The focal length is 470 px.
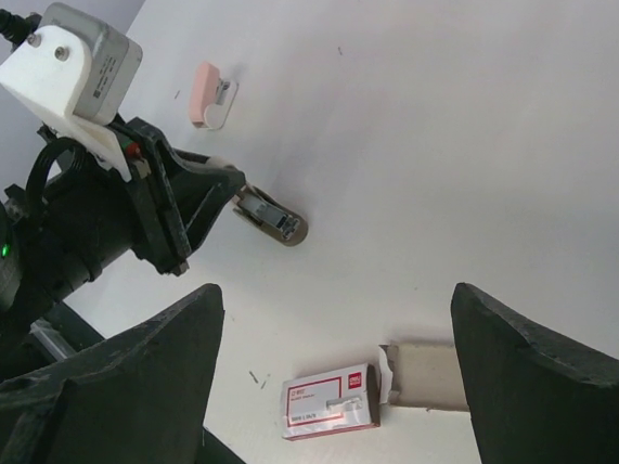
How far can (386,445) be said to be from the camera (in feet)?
0.925

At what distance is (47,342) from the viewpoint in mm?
533

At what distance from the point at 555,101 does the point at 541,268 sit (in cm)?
11.7

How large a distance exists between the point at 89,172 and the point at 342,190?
0.186 meters

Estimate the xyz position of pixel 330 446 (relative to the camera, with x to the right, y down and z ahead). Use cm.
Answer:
(1.4, 14.1, 30.3)

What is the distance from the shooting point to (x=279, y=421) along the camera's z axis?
1.092 feet

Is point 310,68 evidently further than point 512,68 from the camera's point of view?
Yes

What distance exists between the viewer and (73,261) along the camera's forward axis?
0.843ft

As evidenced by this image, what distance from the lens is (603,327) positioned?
0.778 ft

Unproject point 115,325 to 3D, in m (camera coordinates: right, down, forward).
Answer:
(-0.194, 0.095, 0.482)

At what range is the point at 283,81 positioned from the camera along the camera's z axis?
47.5 centimetres

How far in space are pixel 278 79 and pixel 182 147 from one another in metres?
0.135

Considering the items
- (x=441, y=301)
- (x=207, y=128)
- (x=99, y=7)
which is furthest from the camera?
(x=99, y=7)

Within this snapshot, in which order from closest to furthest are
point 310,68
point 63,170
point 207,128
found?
1. point 63,170
2. point 310,68
3. point 207,128

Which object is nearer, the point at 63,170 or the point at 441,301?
the point at 63,170

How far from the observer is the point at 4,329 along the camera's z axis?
0.228 m

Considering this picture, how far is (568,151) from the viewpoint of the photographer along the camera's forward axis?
11.12 inches

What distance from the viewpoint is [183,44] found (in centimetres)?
62.2

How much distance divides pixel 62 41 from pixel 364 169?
225 mm

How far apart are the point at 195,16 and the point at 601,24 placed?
1.651 feet

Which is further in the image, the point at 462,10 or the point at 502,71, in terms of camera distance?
the point at 462,10

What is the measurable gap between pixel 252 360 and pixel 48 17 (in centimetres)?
25.8

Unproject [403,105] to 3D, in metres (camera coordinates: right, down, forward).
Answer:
(0.077, -0.102, 0.374)
